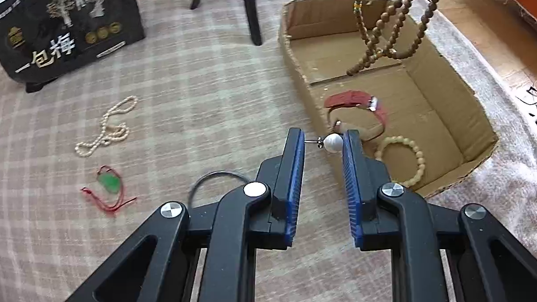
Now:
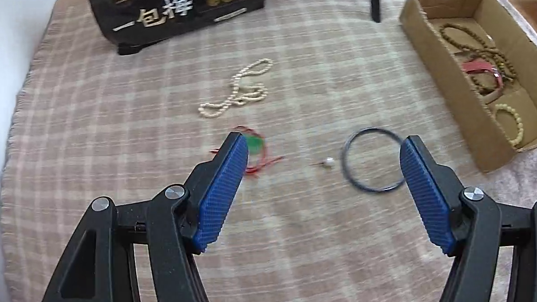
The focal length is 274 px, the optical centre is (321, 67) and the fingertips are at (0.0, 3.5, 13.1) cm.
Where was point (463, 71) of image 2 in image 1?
[321, 106]
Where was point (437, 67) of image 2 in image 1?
[304, 98]
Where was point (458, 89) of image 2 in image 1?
[320, 127]
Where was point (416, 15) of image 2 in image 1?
[282, 39]
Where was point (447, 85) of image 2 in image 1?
[314, 120]
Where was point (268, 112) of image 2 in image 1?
[129, 152]
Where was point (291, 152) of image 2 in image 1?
[144, 193]
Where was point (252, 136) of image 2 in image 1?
[113, 176]
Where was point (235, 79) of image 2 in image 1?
[104, 118]
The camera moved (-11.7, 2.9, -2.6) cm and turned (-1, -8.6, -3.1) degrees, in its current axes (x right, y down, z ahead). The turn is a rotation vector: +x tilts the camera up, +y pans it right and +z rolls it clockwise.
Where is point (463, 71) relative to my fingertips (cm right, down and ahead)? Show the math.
In image 1: (321, 106)
Lens distortion: too large to triangulate
Depth by eye ~ 26.2 cm
Right of the camera ~ 15.0 cm
Down from the camera ~ 0.4 cm
Offset = (right, down, depth) - fingertips = (15.0, 0.4, 26.2) - (0.0, 3.5, 13.1) = (15.0, -3.1, 13.1) cm
Would the fingertips close on that exact spot? no
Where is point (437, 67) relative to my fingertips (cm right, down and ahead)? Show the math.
In image 1: (304, 98)
Lens distortion: too large to triangulate
Depth by eye ~ 31.4 cm
Right of the camera ~ 14.2 cm
Down from the camera ~ -0.1 cm
Offset = (right, down, depth) - fingertips = (14.2, -0.1, 31.4) - (0.0, 3.5, 13.1) = (14.2, -3.6, 18.3) cm
Would the fingertips close on that exact spot? no
